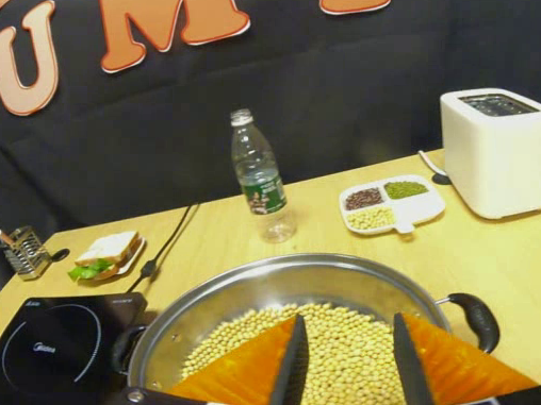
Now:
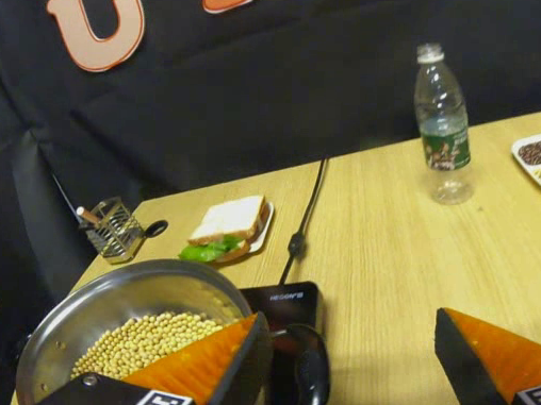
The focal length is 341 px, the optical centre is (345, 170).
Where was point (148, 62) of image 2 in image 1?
[60, 111]
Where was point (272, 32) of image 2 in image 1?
[155, 91]
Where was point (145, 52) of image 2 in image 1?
[57, 102]
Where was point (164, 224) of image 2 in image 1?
[67, 252]
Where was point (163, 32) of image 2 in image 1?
[72, 86]
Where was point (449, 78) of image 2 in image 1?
[259, 137]
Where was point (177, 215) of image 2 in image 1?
[77, 245]
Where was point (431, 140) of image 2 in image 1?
[248, 190]
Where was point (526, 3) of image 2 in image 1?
[382, 56]
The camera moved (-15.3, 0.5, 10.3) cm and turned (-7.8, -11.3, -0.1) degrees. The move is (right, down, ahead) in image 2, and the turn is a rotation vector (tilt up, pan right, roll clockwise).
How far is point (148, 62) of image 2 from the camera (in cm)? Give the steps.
Match in image 1: (60, 111)
Lens distortion: too large to triangulate
Depth ~ 59.9 cm
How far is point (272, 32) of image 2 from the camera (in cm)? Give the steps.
Match in image 1: (155, 91)
Lens distortion: too large to triangulate
Depth ~ 59.5 cm
